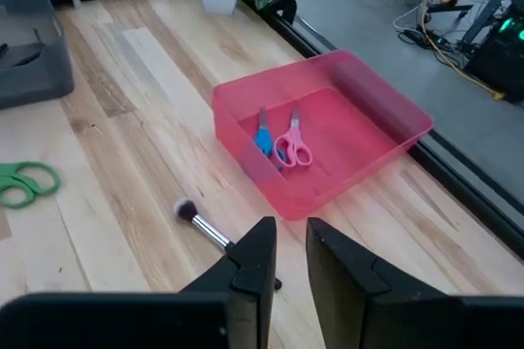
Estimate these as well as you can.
<question>How far to the side of the end effector does the pink scissors at (297, 151) lie?
(A) right: 3.7 centimetres
(B) left: 3.7 centimetres</question>
<answer>A</answer>
<question>Where does the green scissors at (2, 174) sit, left or right, with respect to the gripper?
(A) right
(B) left</question>
<answer>B</answer>
<question>What's the distance to the green scissors at (2, 174) from the camera position?
(A) 71.0 centimetres
(B) 32.9 centimetres</question>
<answer>B</answer>
<question>Tell me the along-axis distance from the gripper's tips to the pink scissors at (297, 151).
(A) 14.8 centimetres
(B) 21.8 centimetres
(C) 32.1 centimetres</question>
<answer>C</answer>
<question>what's the side-to-side gap from the fingers to the dark-handled brush at (185, 209)
(A) left: 9.3 centimetres
(B) right: 9.3 centimetres</question>
<answer>A</answer>
<question>After going 10 centimetres forward, am I still short of the dark-handled brush at (185, 209)?
(A) No
(B) Yes</question>
<answer>B</answer>
